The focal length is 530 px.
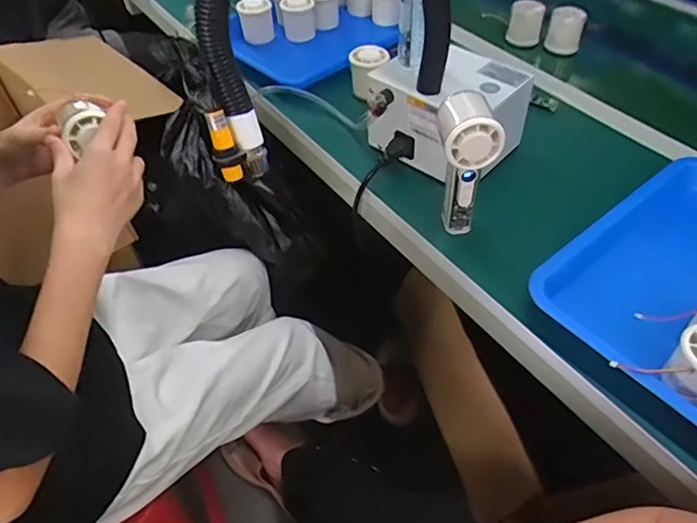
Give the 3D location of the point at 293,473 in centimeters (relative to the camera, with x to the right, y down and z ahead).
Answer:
(-10.2, 40.2, 101.0)

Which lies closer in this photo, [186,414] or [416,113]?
[416,113]

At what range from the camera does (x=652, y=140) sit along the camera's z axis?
0.674 metres

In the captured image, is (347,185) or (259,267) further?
(259,267)

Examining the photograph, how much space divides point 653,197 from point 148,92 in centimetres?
80.8

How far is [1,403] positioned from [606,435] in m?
0.501

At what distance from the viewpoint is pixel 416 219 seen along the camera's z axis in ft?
1.976

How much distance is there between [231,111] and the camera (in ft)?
1.572

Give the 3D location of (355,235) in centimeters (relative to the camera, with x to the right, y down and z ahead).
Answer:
(1.5, -4.9, 100.7)

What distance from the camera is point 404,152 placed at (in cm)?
65.6

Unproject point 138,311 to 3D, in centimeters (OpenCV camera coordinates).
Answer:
(-31.3, 7.4, 81.4)

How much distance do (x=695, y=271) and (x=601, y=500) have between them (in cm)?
31.9

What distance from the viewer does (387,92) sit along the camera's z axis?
0.621 meters

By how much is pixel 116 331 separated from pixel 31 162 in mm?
256

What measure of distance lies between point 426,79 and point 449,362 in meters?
0.495

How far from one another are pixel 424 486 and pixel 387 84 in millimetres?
660

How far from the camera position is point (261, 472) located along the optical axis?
1085mm

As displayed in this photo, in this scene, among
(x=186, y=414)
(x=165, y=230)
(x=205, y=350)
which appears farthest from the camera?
(x=165, y=230)

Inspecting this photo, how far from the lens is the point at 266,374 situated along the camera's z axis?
2.777ft

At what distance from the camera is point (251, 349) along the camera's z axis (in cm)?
83.0

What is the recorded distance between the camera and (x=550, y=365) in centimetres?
49.6

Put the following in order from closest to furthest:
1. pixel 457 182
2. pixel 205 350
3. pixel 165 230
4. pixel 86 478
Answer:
pixel 457 182 < pixel 86 478 < pixel 205 350 < pixel 165 230

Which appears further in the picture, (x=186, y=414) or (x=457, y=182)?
(x=186, y=414)
